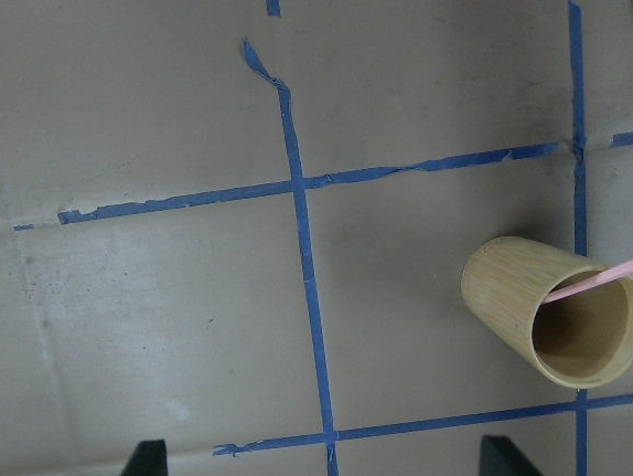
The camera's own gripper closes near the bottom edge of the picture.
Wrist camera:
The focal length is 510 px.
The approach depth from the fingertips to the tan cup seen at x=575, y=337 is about 224mm.
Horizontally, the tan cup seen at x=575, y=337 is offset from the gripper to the right.
